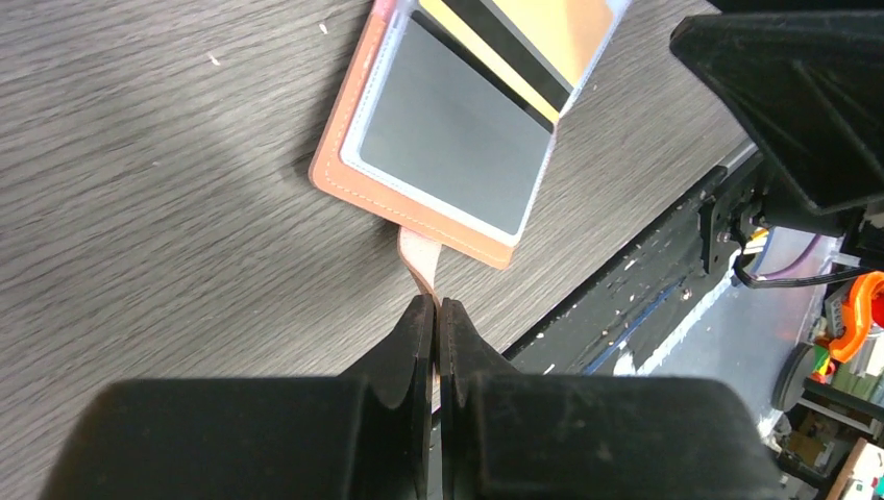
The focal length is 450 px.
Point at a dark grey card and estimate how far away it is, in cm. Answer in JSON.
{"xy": [452, 140], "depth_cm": 17.0}
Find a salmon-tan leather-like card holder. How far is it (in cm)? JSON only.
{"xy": [462, 85], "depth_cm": 16.6}
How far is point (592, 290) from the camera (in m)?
0.280
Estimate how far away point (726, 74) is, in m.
0.151
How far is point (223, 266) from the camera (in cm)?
14.1
